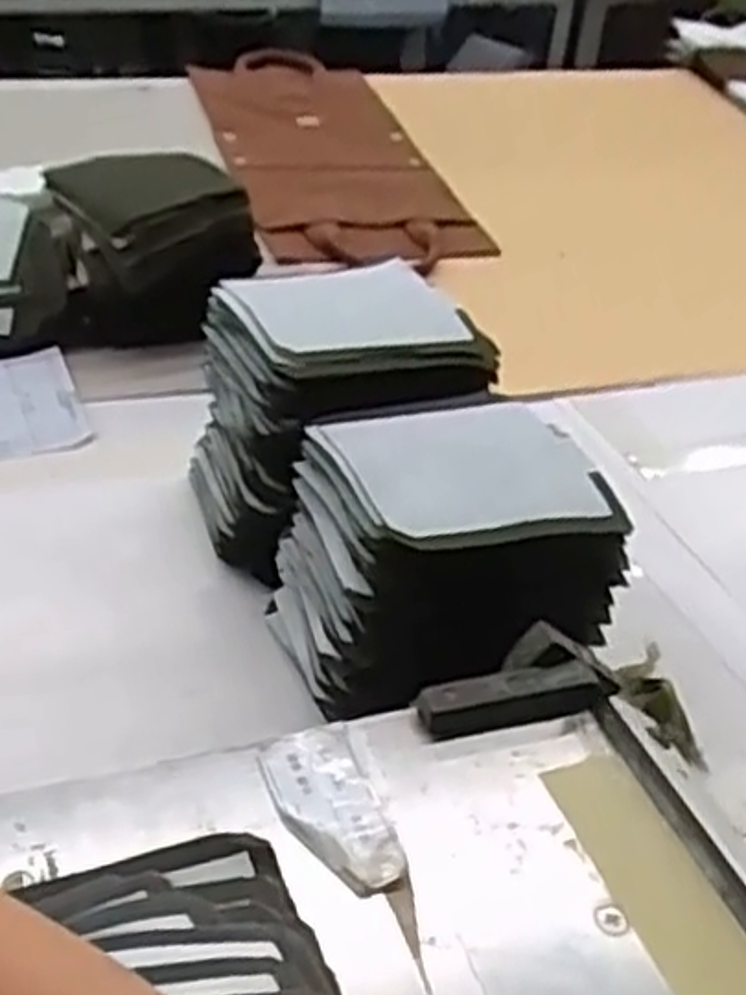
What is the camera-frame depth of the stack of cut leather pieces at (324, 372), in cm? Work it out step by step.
Edges: (212, 546), (469, 316)
Actual size across the view ≈ 22.6 cm
Size in the image = √((469 − 212)² + (546 − 316)²) = 345 px
Focal length ≈ 1170 px
Depth = focal length × actual size / size in the image = 1170 × 22.6 / 345 = 76.6 cm
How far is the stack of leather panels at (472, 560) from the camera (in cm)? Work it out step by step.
Edges: (276, 560), (628, 560)
Actual size across the view ≈ 20.0 cm
Size in the image = 628 − 276 = 352 px
Depth = focal length × actual size / size in the image = 1170 × 20.0 / 352 = 66.5 cm
